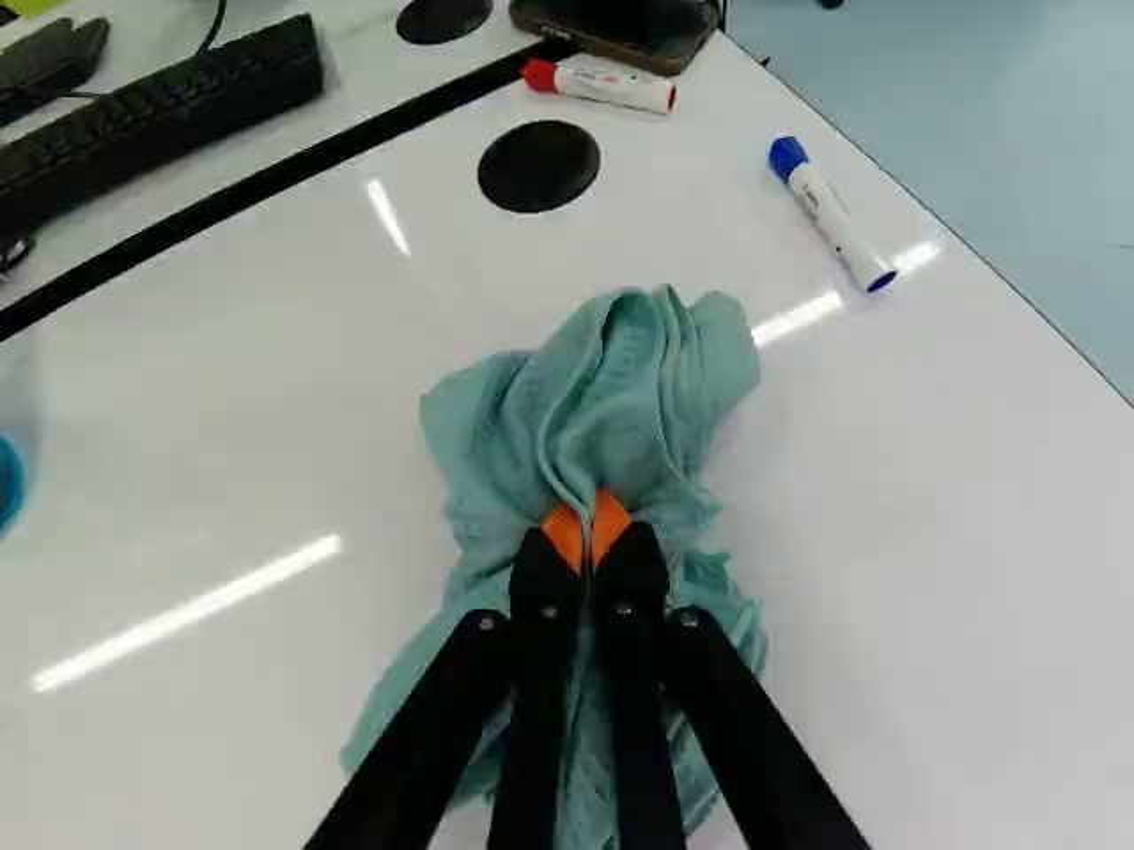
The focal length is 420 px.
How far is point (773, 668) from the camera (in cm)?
18.8
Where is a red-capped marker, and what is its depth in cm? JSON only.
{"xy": [576, 80], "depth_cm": 31.3}
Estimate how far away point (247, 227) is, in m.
0.316
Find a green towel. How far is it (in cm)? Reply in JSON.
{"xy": [615, 406], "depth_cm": 14.4}
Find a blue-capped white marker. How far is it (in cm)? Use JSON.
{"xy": [872, 273], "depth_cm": 23.3}
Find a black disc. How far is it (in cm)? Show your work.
Pixel: (541, 163)
Endpoints: (479, 166), (598, 166)
Span in the image = 598 - 479 = 119 px
True span: about 8.8 cm
Distance from the camera = focal length * true span / span in the image = 420 * 8.8 / 119 = 31.1 cm
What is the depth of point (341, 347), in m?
0.270
